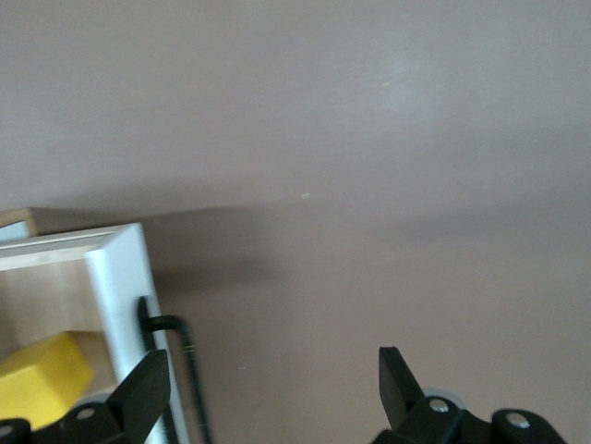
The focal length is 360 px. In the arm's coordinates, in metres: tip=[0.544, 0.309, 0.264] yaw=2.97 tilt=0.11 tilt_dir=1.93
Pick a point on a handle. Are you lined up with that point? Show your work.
Handle: pixel (192, 371)
Where the gripper would land: (273, 226)
Offset right in the picture ≈ -0.071 m
Offset up in the picture ≈ -0.092 m
Picture right, in the arm's axes = (cos(yaw), sin(yaw)) = (cos(2.97), sin(2.97)) = (-0.985, 0.171)
Picture up, in the arm's axes = (-sin(yaw), cos(yaw)) = (-0.171, -0.985)
Move = offset right · picture right + offset up · picture up = -0.071 · (-0.985, 0.171) + (-0.092) · (-0.171, -0.985) = (0.086, 0.078) m
Goal = tip + move = (0.544, 0.309) + (0.086, 0.078) = (0.630, 0.387) m
Distance to move = √(0.086² + 0.078²) = 0.116 m
Lined up (within 0.02 m)? 0.116 ≥ 0.02, so no
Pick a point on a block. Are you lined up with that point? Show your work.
Block: pixel (42, 378)
Where the gripper would land: (273, 226)
Offset right in the picture ≈ -0.178 m
Offset up in the picture ≈ -0.078 m
Picture right, in the arm's axes = (cos(yaw), sin(yaw)) = (cos(2.97), sin(2.97)) = (-0.985, 0.171)
Picture up, in the arm's axes = (-sin(yaw), cos(yaw)) = (-0.171, -0.985)
Move = offset right · picture right + offset up · picture up = -0.178 · (-0.985, 0.171) + (-0.078) · (-0.171, -0.985) = (0.189, 0.046) m
Goal = tip + move = (0.544, 0.309) + (0.189, 0.046) = (0.733, 0.355) m
Distance to move = √(0.189² + 0.046²) = 0.195 m
Lined up (within 0.02 m)? 0.195 ≥ 0.02, so no
